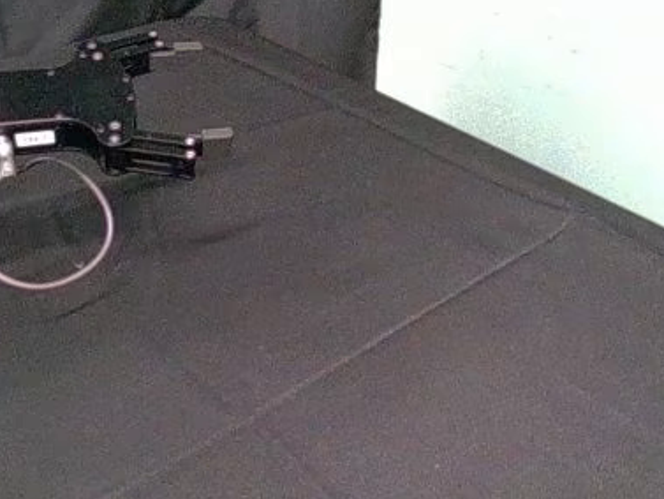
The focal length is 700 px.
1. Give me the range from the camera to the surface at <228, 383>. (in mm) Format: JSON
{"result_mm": 385}
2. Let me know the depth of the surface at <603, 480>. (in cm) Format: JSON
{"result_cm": 34.0}
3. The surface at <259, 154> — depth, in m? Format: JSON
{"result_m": 0.604}
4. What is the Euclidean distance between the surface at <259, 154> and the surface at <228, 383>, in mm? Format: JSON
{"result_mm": 270}
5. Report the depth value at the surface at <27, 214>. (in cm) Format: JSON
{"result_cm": 51.9}
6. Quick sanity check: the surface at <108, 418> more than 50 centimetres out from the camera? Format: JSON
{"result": false}
